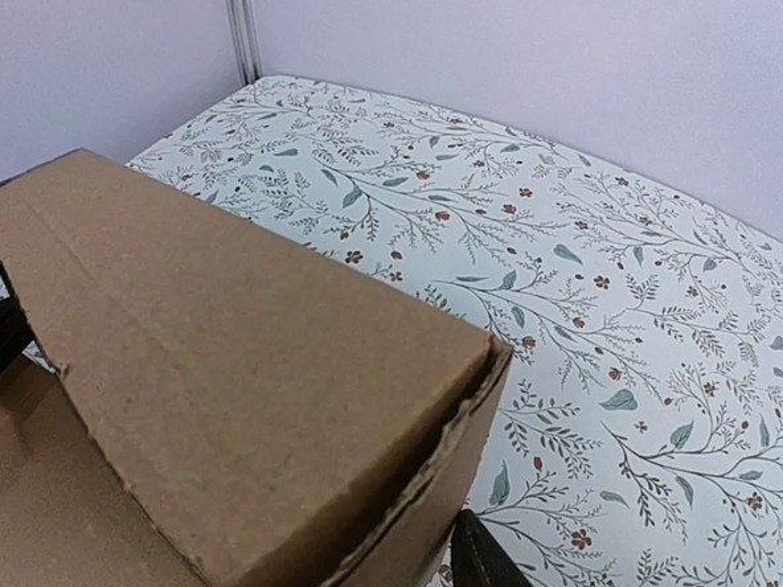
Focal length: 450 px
**How should the TCP move, along its own three axes, to reach the box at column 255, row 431? In millimeters, please. No need to be exact.**
15 mm to the left / 47 mm up / 18 mm back.

**How far must the arm move sideways so the gripper is aligned with the floral cloth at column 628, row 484? In millimeters, please. No need to be exact.**
189 mm to the right.

